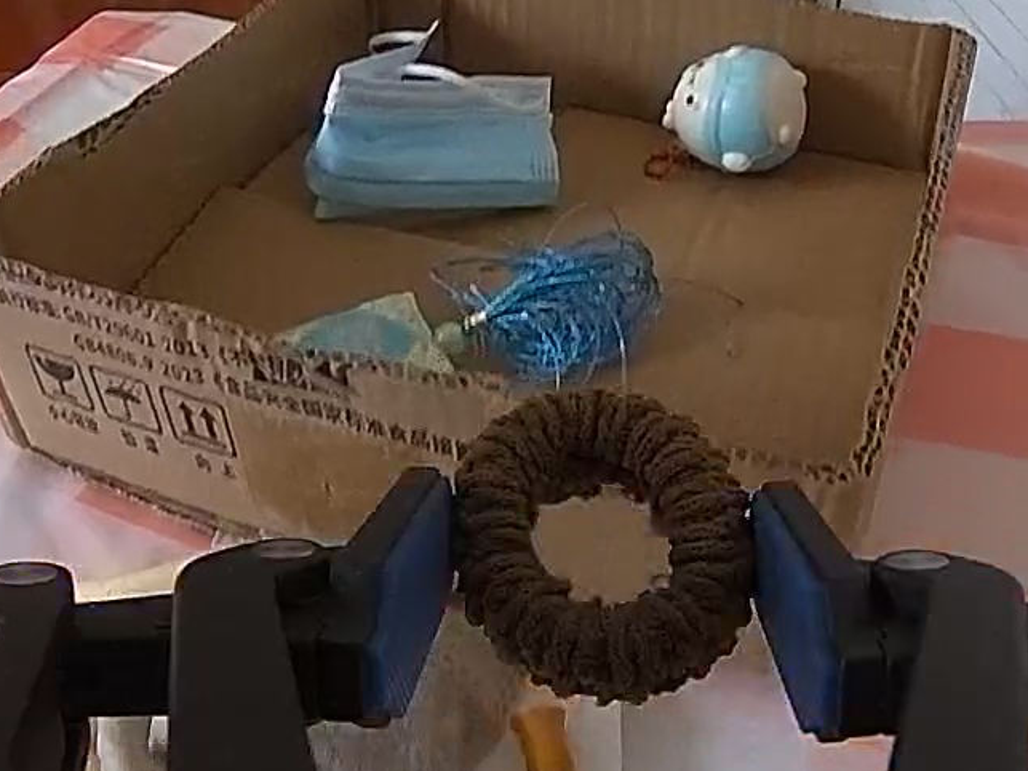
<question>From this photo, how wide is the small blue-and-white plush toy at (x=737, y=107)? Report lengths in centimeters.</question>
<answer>Approx. 4.9 centimeters.</answer>
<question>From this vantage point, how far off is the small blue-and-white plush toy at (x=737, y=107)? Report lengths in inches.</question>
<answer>Approx. 16.6 inches.</answer>
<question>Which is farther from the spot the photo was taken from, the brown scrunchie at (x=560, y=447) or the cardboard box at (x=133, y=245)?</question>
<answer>The cardboard box.</answer>
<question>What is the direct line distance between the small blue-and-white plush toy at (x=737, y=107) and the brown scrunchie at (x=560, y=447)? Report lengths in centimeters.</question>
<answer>Approx. 29.1 centimeters.</answer>
